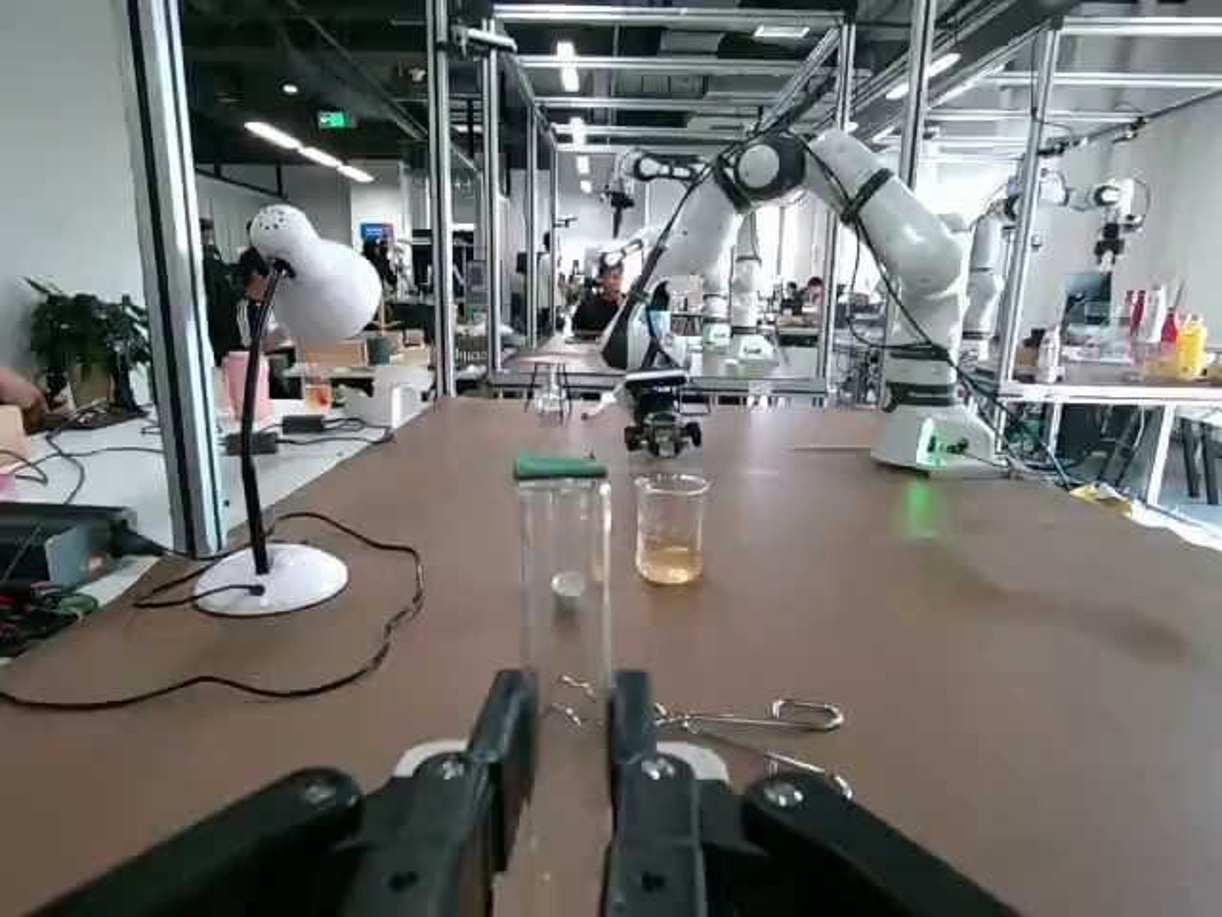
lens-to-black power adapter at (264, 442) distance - 136.9 centimetres
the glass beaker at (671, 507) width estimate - 6.4 centimetres
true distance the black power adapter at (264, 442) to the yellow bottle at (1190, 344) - 303.6 centimetres
